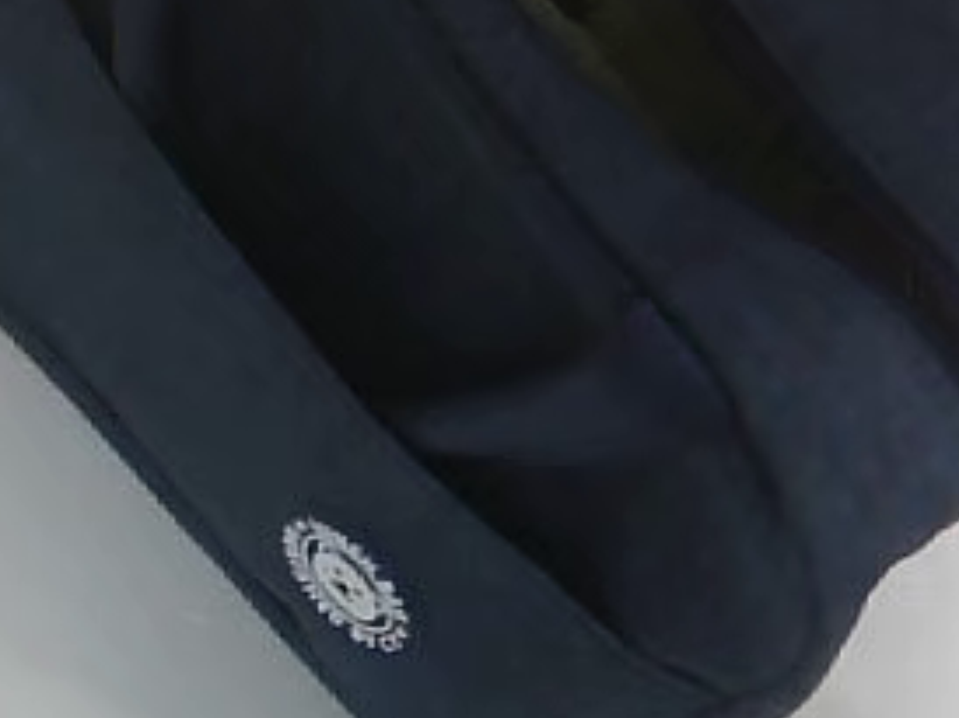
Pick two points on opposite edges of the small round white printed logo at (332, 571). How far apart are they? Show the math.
Actual size ~ 3.4 cm
Opposite edges: (288, 523), (401, 648)
Apparent size = sqrt((401 - 288)**2 + (648 - 523)**2) = 169 px
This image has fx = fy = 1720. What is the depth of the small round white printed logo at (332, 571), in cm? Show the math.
Distance from the camera = focal length * actual size / apparent size = 1720 * 3.4 / 169 = 34.6 cm
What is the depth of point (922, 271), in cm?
28.7
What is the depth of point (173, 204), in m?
0.305
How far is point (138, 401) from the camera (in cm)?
37.8
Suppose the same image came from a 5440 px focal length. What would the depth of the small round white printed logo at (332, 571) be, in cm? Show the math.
Distance from the camera = focal length * actual size / apparent size = 5440 * 3.4 / 169 = 109.4 cm
